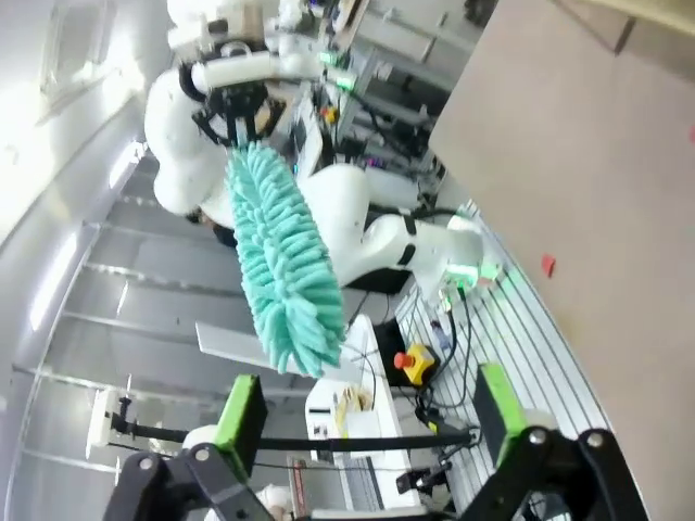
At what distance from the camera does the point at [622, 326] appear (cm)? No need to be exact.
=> ~38 cm
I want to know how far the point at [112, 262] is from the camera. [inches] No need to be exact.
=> ~125 in
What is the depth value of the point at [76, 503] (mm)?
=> ~1658 mm
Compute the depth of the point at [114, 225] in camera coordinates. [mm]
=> ~3498 mm
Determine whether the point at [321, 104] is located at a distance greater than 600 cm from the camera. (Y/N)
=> N
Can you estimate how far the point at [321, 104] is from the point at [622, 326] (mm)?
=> ~2259 mm
